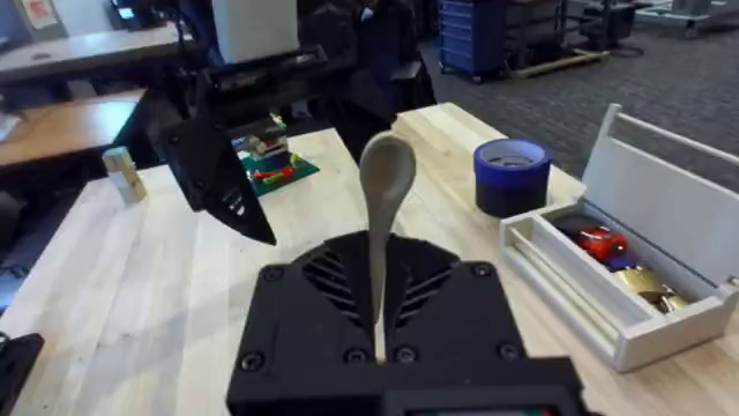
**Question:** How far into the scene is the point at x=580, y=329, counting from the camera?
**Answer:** 0.38 metres

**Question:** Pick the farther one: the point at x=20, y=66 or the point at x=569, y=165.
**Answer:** The point at x=569, y=165

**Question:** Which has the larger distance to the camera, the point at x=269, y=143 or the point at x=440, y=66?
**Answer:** The point at x=440, y=66

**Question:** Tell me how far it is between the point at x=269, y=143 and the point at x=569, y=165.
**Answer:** 2.05 metres

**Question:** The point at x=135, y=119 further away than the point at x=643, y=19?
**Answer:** No

